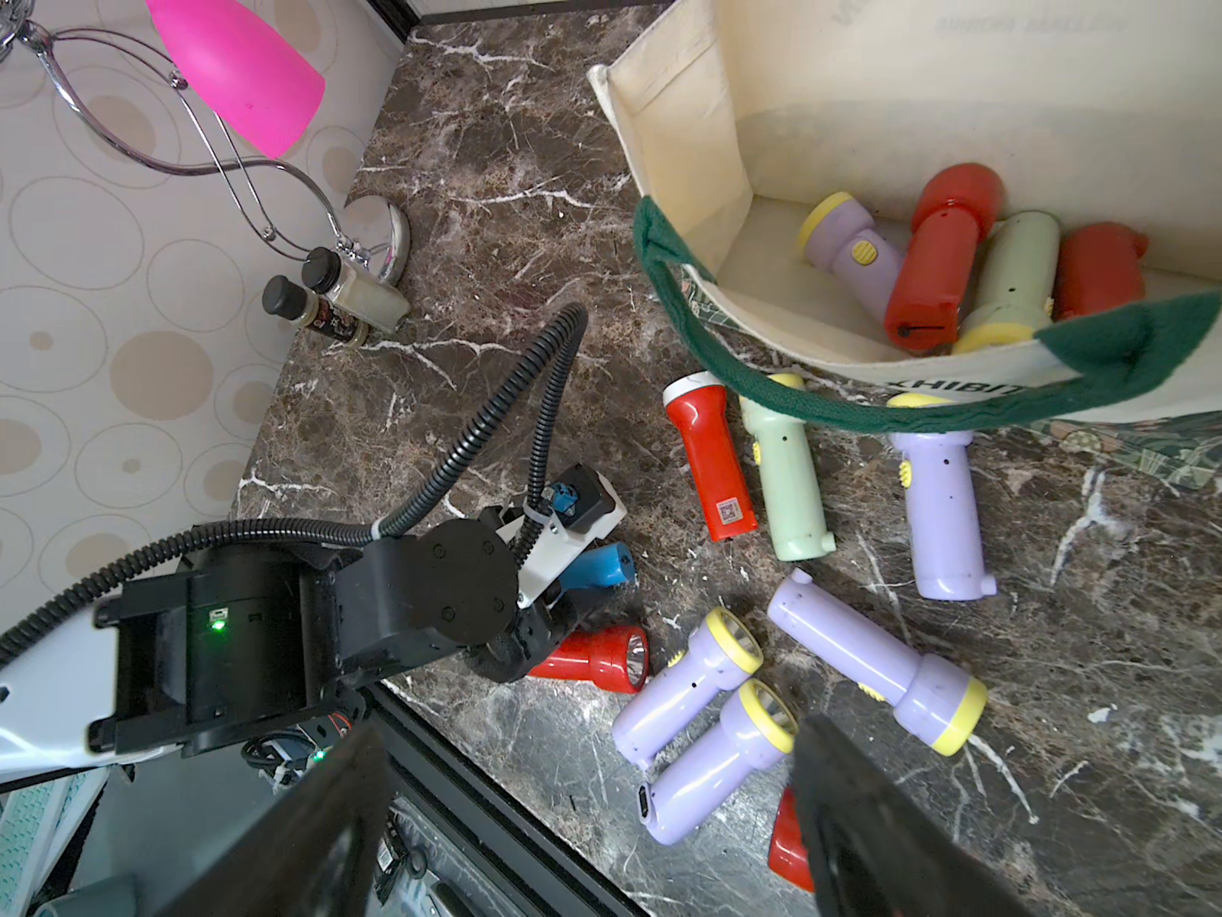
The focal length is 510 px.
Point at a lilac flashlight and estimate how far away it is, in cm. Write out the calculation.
Position in the image: (752, 737)
Opposite edges: (650, 833), (782, 702)
Size in pixels = √((782 - 650)² + (833 - 702)²) = 186 px
Physical size ≈ 12.3 cm
Depth = focal length · physical size / size in pixels = 510 · 12.3 / 186 = 33.7 cm
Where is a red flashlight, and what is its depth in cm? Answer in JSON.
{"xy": [696, 399], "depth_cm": 38.3}
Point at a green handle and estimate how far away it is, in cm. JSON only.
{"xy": [1129, 345], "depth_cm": 14.1}
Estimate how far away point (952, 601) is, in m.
0.328
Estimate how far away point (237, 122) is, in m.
0.410
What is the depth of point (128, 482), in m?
0.632
